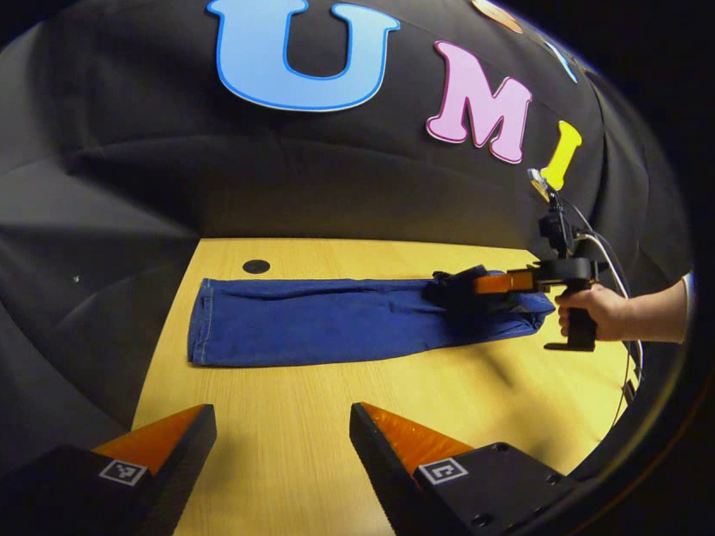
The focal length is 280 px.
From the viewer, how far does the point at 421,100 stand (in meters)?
0.419

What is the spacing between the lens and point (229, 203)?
1.498 feet

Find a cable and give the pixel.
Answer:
[604, 250]

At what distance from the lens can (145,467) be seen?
0.047 metres

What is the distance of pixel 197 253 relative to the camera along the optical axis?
47.9 cm

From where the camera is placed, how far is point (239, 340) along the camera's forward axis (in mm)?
326

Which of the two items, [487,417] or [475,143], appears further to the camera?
[475,143]

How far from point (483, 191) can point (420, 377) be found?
528mm

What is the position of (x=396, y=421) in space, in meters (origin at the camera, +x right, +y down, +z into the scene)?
(0.025, 0.087, 0.120)

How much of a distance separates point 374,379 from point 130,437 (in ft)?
0.992

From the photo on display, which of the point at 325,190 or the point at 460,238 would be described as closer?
the point at 325,190

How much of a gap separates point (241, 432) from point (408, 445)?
22.2cm

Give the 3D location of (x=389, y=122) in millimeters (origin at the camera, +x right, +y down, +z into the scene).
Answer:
(77, -298, 435)

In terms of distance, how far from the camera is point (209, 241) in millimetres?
515

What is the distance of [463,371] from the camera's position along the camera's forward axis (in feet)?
1.229

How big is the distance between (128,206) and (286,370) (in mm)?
433

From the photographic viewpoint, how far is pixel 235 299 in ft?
1.279

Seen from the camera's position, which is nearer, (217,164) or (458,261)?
(217,164)

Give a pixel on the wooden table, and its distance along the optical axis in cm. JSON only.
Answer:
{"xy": [283, 486], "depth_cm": 18.2}
